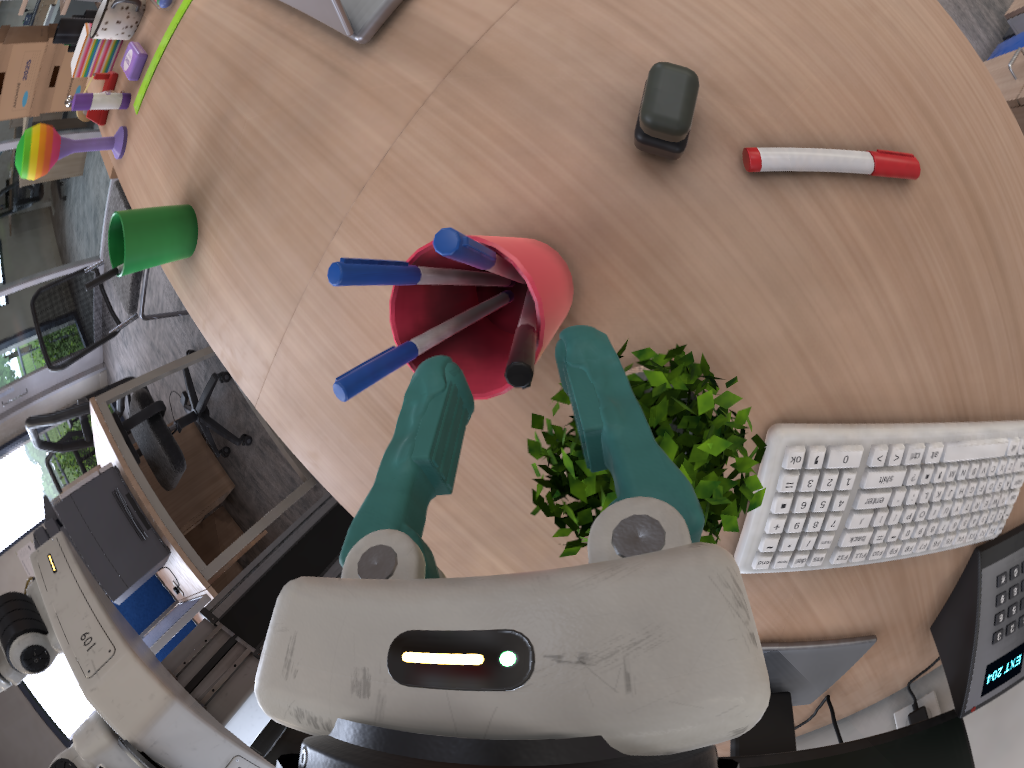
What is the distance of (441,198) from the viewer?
0.246 metres

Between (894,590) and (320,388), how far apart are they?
25.55 inches

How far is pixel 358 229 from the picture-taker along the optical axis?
10.74 inches

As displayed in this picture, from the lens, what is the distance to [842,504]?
0.697ft

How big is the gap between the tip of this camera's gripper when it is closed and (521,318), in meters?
0.054

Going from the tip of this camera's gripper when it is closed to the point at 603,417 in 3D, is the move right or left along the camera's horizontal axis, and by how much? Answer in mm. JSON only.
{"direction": "right", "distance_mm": 20}

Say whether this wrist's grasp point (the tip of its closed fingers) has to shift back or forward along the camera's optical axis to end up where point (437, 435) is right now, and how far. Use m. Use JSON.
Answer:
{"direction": "back", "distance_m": 0.024}

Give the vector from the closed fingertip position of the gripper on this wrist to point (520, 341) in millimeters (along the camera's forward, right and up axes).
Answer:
(12, 3, 11)

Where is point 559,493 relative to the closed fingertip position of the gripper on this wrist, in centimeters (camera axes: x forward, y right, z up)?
(10.9, 2.9, -7.1)

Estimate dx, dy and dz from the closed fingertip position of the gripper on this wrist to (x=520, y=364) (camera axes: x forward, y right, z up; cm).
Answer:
(-0.7, 0.2, 0.2)

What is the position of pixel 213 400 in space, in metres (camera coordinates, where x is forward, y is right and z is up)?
(1.698, -1.617, -0.089)

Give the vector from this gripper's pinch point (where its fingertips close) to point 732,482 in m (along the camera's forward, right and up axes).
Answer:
(0.029, 0.098, -0.048)

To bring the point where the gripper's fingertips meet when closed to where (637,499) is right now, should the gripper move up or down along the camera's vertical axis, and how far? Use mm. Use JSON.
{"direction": "down", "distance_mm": 25}

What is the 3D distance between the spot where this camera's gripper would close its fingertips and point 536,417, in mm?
74

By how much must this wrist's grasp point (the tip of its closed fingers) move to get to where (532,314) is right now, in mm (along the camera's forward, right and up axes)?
(53, 9, 28)

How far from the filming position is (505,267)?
171 millimetres

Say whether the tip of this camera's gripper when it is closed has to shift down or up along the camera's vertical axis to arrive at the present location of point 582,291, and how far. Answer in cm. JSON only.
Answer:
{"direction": "up", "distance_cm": 5.5}

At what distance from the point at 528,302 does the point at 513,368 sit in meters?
0.090

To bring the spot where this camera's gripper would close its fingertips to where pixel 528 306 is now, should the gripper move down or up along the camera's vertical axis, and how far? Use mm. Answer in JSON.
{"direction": "up", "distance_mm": 34}
